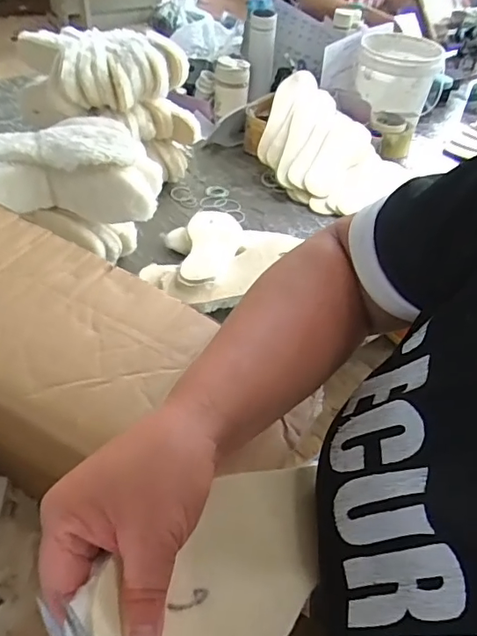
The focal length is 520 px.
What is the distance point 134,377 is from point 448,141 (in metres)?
1.193

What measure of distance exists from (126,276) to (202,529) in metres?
0.250

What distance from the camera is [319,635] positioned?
0.353 m

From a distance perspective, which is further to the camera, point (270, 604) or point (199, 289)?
point (199, 289)

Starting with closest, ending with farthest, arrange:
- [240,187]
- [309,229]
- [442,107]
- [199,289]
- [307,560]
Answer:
[307,560]
[199,289]
[309,229]
[240,187]
[442,107]

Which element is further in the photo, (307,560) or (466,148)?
(466,148)

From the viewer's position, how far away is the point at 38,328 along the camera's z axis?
0.412 metres

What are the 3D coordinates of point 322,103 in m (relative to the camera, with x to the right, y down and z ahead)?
(0.196, -0.499, 1.222)

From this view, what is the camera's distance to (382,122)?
127.4cm

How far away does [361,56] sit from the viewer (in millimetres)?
1280

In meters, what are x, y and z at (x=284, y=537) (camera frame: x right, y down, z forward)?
(0.029, 0.137, 0.318)

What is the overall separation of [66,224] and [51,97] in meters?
0.230

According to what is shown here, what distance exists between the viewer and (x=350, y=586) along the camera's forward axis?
0.277 metres

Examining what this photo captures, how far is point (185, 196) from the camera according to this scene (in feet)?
3.629

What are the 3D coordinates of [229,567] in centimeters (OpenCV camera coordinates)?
(-0.5, 13.6, 27.7)

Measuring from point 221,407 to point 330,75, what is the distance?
1.235 m

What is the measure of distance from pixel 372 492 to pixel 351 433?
4.1 cm

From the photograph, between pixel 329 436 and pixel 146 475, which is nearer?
pixel 146 475

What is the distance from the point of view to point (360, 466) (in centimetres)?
29.2

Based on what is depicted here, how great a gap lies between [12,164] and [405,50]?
101.4cm

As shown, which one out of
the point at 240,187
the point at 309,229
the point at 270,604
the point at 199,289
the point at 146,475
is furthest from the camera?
the point at 240,187

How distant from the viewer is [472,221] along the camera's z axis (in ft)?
0.912

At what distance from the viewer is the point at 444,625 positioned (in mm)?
232
